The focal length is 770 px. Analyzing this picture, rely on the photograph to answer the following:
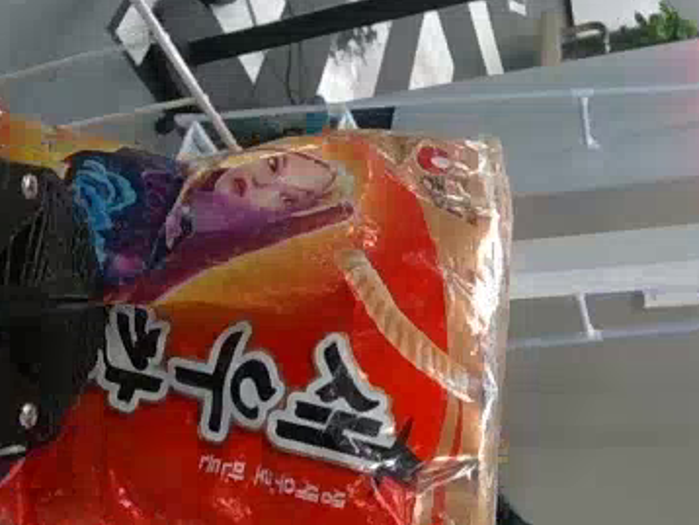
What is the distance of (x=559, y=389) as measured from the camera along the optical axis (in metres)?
1.562

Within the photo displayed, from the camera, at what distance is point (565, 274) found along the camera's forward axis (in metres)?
0.259

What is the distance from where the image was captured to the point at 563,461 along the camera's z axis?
159.6 centimetres

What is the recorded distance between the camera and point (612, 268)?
0.251 metres

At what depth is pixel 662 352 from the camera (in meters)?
1.483

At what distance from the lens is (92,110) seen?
1878 millimetres
